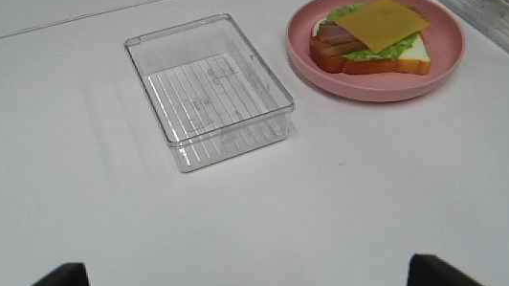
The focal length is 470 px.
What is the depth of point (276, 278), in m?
0.395
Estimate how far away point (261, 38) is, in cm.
62.8
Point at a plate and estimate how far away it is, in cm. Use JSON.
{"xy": [443, 35], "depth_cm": 58.2}
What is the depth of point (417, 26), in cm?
56.6
